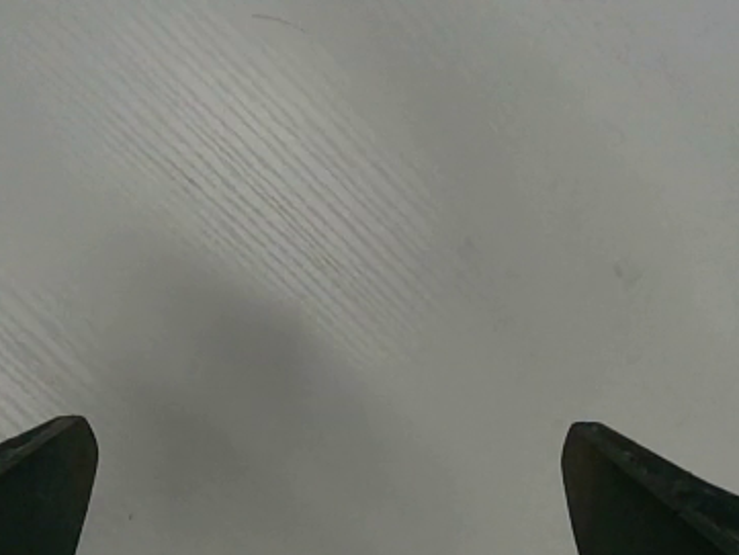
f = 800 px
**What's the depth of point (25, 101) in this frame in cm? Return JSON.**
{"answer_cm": 24.7}

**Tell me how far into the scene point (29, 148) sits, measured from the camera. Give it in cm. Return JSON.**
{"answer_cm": 24.8}

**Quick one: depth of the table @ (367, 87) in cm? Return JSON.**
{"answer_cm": 27.3}

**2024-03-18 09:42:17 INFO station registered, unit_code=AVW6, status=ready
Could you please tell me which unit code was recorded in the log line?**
The unit code recorded in the log line is AVW6.

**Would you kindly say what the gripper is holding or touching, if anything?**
The gripper doesn't appear to be holding or touching anything.

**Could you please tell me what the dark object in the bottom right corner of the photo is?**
It is one of the gripper's fingers.

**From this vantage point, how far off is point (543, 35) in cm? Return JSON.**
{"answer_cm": 28.7}

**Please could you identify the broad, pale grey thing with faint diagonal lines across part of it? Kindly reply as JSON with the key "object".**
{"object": "a flat, pale grey surface"}

